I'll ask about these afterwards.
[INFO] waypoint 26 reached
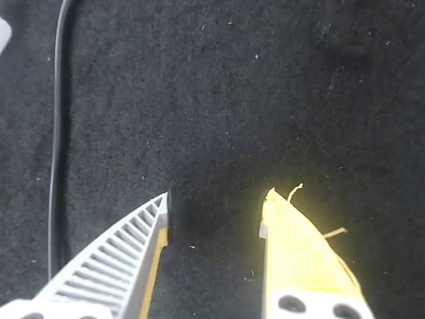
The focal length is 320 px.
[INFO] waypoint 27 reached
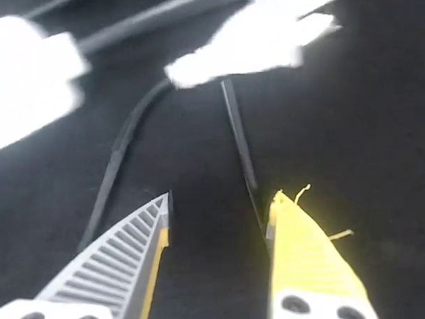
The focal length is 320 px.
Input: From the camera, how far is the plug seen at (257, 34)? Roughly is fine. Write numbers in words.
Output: eleven centimetres
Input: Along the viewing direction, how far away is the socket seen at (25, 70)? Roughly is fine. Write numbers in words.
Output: nine centimetres
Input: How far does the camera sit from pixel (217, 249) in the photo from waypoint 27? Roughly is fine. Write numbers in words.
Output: thirteen centimetres
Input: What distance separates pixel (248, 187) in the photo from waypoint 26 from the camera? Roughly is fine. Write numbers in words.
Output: fourteen centimetres
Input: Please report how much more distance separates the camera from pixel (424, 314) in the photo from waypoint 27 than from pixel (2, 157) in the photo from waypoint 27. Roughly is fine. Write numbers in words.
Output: five centimetres
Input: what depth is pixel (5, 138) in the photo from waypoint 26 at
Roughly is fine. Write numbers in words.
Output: thirteen centimetres
